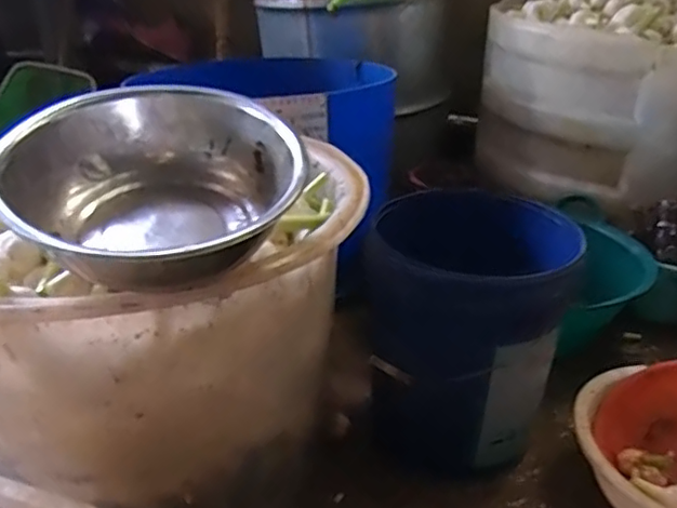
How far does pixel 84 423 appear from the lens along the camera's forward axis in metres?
0.706

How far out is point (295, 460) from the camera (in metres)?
0.905

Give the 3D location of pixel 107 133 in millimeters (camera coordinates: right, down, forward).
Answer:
(-269, -140, 732)

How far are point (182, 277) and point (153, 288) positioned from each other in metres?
0.029

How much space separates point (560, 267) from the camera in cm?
82.9

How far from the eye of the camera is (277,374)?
776 mm

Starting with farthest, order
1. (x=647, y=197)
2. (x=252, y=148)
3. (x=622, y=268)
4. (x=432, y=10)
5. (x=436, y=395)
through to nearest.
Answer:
(x=432, y=10) → (x=647, y=197) → (x=622, y=268) → (x=436, y=395) → (x=252, y=148)

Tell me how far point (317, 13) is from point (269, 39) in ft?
0.772

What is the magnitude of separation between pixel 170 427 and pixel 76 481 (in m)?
0.142

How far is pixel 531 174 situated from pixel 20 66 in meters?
1.917

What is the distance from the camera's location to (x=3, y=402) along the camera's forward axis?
27.99 inches

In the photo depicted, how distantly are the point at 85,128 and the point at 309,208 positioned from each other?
0.310 meters

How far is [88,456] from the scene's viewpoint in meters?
0.736

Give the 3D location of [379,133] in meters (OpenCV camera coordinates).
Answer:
(0.091, -0.269, 1.405)

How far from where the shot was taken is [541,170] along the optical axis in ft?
5.180

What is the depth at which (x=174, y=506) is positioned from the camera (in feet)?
2.635

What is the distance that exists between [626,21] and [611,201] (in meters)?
0.392

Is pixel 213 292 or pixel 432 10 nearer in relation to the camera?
pixel 213 292

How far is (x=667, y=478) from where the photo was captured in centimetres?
91.4

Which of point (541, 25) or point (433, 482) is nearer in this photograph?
point (433, 482)

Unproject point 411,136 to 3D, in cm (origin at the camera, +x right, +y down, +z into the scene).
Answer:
(20.9, -33.7, 180.5)

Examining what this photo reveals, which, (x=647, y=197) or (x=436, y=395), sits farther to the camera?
(x=647, y=197)

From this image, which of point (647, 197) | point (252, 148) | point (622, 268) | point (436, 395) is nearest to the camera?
point (252, 148)
